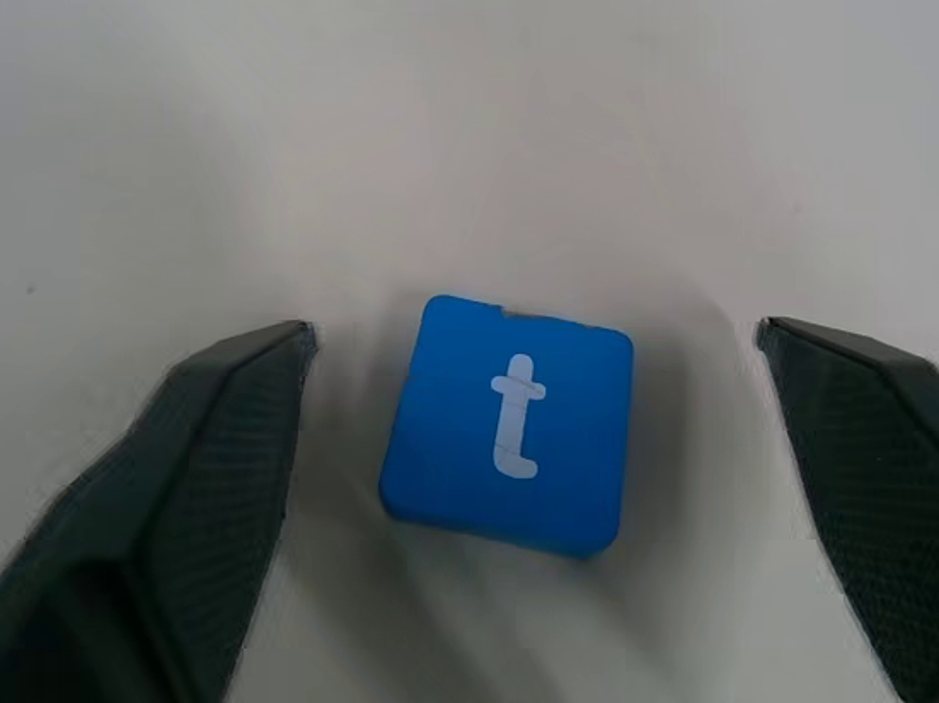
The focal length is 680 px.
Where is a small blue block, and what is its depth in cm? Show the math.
Pixel: (506, 448)
Edges: (400, 401), (624, 449)
Size in pixels = sqrt((624 - 400)**2 + (449 - 401)**2) = 229 px
Real size ~ 3.1 cm
Distance = focal length * real size / size in pixels = 680 * 3.1 / 229 = 9.2 cm
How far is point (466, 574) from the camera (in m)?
0.093
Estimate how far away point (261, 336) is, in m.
0.085
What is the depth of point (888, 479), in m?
0.069
